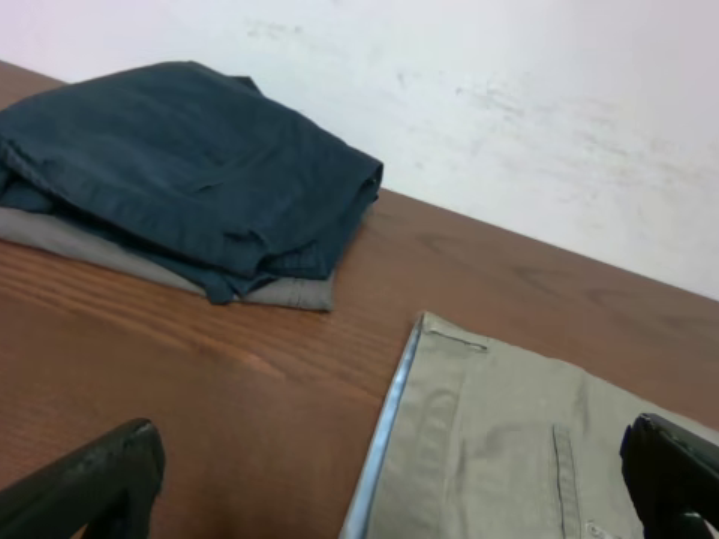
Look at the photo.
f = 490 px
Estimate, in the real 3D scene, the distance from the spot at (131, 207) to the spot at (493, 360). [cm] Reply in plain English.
Roughly 29.1cm in a straight line.

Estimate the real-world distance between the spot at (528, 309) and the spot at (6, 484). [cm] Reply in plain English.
roughly 41.2cm

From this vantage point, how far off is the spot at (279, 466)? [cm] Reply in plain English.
26.8cm.

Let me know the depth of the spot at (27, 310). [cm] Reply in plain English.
Close to 30.9cm.

